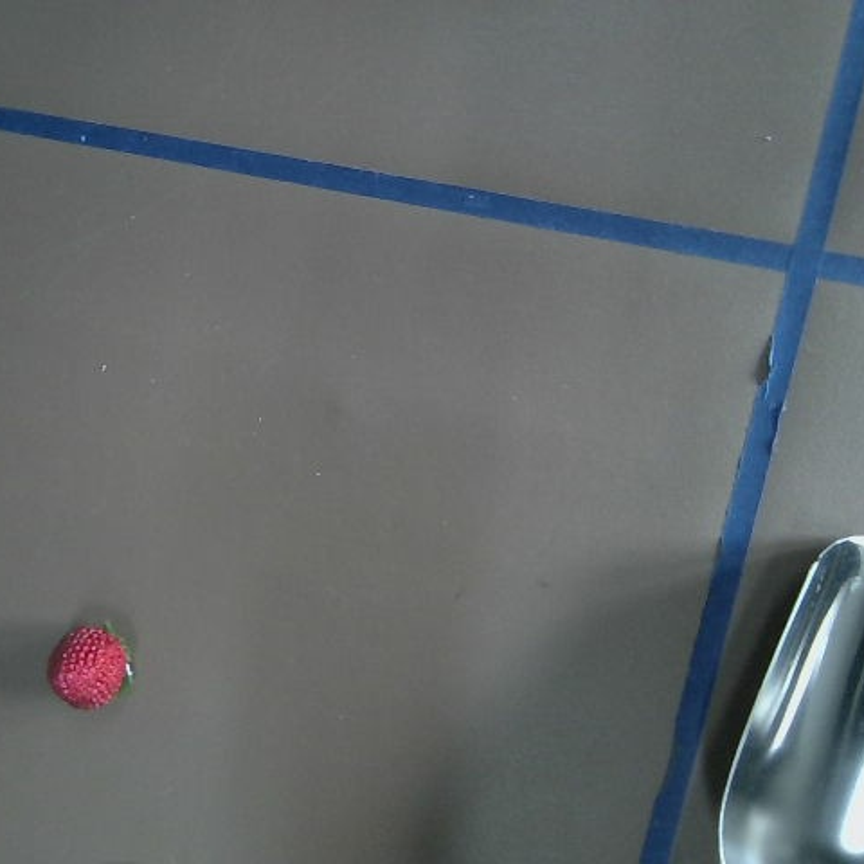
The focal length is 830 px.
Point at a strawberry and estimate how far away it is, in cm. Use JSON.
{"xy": [89, 670], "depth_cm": 32.4}
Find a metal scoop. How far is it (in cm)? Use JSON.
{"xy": [812, 791], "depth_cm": 28.1}
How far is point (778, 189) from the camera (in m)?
0.301
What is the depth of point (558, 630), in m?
0.317
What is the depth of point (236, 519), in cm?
34.0
